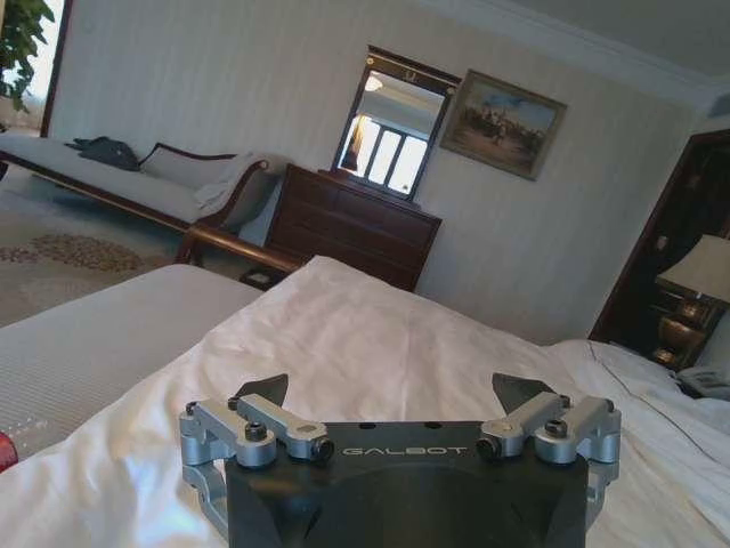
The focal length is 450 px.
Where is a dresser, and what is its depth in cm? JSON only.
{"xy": [331, 216], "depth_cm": 321.7}
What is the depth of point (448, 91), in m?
3.393
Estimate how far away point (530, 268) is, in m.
3.656
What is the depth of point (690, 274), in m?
2.289
